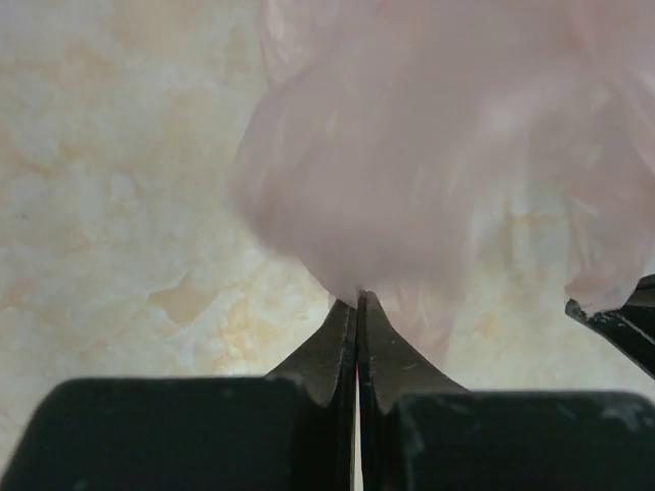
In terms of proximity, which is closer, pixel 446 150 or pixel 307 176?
pixel 307 176

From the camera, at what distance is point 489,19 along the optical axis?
12.10 inches

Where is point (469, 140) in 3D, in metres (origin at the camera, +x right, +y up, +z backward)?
(0.109, 0.081, -0.332)

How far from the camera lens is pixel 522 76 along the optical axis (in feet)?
1.039

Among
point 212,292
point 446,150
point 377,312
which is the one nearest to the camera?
point 377,312

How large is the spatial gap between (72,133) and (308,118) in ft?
0.474

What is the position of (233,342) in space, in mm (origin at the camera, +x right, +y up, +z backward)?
(-62, -65, -301)

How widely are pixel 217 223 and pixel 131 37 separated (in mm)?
126

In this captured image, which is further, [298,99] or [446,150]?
[446,150]

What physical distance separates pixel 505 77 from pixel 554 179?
0.099 m

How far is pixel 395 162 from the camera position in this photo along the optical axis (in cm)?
31.9

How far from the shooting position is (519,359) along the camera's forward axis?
0.364 m

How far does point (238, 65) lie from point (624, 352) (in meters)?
0.309

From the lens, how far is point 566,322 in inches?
14.81

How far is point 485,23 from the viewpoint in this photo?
0.307 metres

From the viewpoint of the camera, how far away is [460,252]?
344 millimetres

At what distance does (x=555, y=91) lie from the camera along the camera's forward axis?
319mm

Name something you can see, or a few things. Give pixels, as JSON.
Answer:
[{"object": "film", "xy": [450, 164]}]
